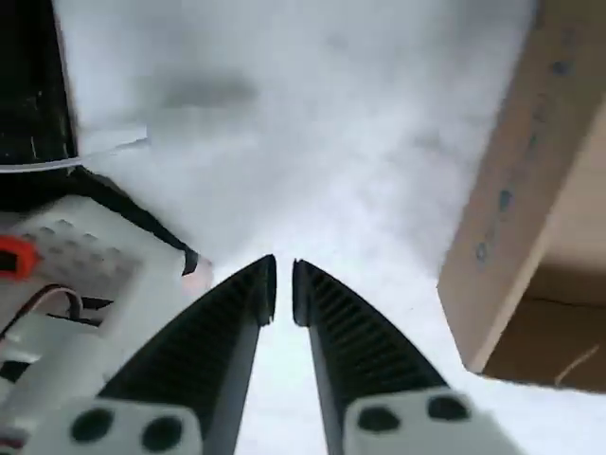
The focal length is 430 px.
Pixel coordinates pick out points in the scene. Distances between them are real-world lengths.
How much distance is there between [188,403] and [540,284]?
0.635 feet

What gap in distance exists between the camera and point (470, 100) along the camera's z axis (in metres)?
0.173

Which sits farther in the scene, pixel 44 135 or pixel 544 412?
pixel 544 412

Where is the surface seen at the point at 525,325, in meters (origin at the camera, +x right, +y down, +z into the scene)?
(0.105, 0.048, 0.211)

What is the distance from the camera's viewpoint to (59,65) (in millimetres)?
175

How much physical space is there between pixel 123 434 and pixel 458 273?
16.1 cm

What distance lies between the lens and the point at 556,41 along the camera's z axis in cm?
14.7

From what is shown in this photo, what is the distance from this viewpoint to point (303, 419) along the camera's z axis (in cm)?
25.7

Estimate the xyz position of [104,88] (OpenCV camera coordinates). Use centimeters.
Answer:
(-8.6, -5.8, 17.8)

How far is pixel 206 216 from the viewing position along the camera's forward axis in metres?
0.199

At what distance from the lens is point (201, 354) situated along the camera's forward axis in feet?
0.314

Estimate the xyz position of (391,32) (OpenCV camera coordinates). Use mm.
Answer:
(31, -75, 165)

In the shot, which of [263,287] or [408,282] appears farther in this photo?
[408,282]

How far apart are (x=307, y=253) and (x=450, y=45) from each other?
107mm

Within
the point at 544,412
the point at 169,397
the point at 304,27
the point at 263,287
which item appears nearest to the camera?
the point at 169,397

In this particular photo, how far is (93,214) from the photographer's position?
19.5 centimetres

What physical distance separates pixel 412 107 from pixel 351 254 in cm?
7.2

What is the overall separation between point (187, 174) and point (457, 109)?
119 mm

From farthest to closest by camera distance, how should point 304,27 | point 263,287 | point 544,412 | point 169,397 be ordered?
point 544,412 → point 304,27 → point 263,287 → point 169,397

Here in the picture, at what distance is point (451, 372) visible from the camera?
0.759ft

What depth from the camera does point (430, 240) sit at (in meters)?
0.200

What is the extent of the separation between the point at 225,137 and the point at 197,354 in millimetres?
112
